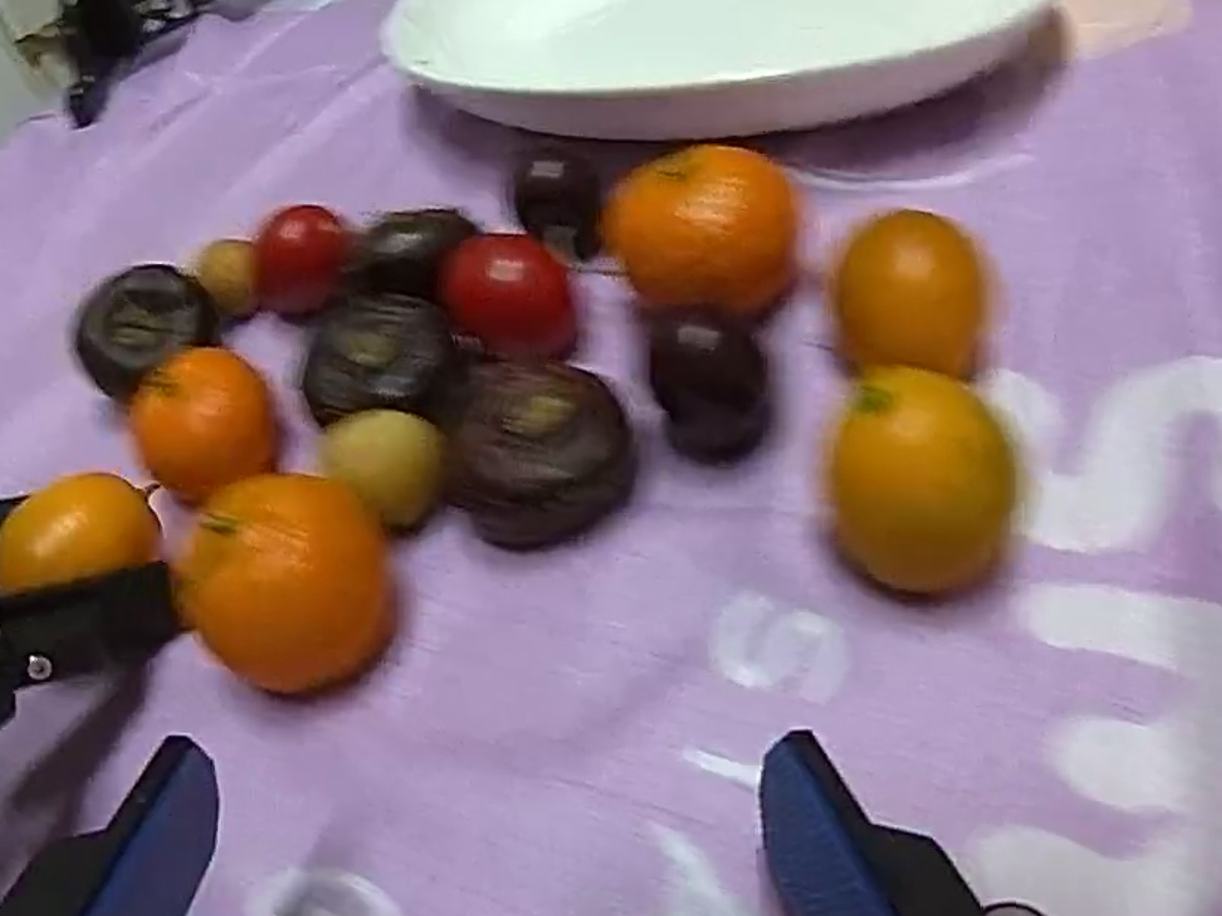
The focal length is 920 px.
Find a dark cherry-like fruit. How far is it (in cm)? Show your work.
Position in the image: (706, 367)
Edges: (704, 306), (716, 462)
Size in pixels = √((716 - 704)² + (462 - 306)²) = 156 px
True size ≈ 3.0 cm
Depth = focal length · true size / size in pixels = 920 · 3.0 / 156 = 17.7 cm
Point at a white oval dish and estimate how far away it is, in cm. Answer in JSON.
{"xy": [739, 3], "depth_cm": 31.3}
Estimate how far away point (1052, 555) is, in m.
0.141
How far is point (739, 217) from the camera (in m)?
0.183
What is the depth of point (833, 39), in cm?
27.4
